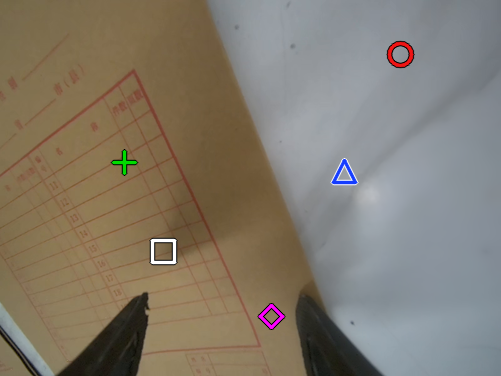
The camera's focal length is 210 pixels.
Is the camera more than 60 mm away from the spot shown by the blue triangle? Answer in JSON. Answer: {"answer": true}
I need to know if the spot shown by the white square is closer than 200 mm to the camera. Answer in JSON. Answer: {"answer": true}
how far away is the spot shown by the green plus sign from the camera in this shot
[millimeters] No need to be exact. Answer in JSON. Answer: {"answer_mm": 96}
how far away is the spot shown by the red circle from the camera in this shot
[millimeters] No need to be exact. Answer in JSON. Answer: {"answer_mm": 71}
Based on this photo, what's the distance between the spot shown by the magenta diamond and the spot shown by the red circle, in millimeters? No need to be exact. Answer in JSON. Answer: {"answer_mm": 111}
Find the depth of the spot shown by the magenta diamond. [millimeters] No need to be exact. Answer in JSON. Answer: {"answer_mm": 108}
